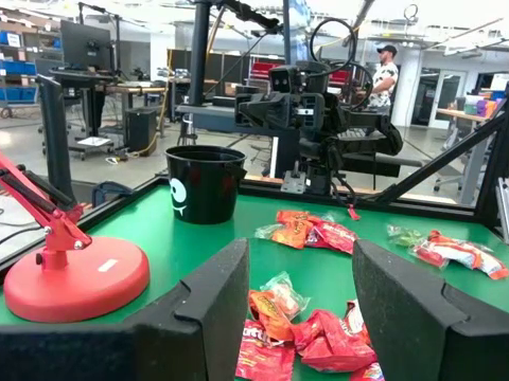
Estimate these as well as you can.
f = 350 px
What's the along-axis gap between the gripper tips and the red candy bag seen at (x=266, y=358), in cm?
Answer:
That'd be 14.4 cm.
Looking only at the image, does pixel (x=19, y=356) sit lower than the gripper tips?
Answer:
Yes.
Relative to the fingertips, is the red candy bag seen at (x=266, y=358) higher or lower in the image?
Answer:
In the image, the red candy bag seen at (x=266, y=358) appears lower than the fingertips.
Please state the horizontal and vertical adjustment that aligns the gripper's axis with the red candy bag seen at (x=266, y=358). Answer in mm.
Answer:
You'd move 15 mm left and 190 mm down.
